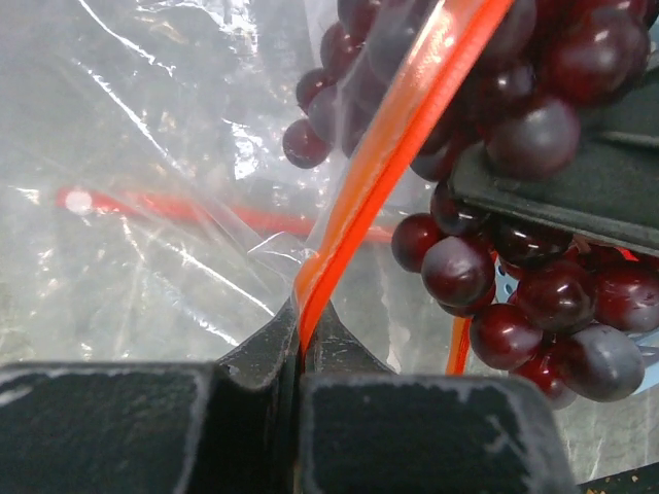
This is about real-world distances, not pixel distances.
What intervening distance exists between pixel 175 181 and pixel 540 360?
249 millimetres

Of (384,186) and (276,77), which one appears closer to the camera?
(384,186)

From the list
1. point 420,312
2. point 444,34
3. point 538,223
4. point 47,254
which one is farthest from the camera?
point 420,312

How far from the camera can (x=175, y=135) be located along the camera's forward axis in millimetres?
290

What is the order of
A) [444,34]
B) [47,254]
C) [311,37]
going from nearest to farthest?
[444,34]
[47,254]
[311,37]

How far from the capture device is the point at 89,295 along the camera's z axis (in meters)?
0.257

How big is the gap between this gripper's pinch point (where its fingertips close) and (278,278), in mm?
140

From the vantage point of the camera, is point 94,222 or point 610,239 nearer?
point 610,239

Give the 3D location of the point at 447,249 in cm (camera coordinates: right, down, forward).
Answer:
(3.4, 0.0, 11.5)

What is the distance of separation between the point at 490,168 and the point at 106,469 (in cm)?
10.6

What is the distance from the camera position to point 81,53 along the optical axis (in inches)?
11.33

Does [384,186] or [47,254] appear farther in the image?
[47,254]

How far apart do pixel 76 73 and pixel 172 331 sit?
0.644ft

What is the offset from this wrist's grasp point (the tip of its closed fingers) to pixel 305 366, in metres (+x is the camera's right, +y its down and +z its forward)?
(-0.006, 0.007, -0.059)

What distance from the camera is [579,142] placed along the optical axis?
0.332ft

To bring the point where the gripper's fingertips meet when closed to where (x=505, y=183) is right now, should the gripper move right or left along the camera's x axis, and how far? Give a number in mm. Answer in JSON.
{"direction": "right", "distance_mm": 45}

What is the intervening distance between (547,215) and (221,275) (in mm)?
219

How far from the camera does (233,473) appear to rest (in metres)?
0.050

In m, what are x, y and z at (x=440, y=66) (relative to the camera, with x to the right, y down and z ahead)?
(0.023, -0.037, 0.081)

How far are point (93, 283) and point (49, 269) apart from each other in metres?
0.028

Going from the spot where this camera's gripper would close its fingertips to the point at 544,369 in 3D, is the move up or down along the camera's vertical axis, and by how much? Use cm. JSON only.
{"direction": "down", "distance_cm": 1.8}

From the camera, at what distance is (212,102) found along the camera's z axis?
11.86 inches

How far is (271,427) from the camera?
0.180 feet

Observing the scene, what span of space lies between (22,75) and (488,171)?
0.321m

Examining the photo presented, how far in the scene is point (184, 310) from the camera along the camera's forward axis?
26.7cm

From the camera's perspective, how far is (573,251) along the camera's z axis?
4.70 inches

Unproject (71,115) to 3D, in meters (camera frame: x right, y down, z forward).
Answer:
(-0.179, -0.093, 0.277)
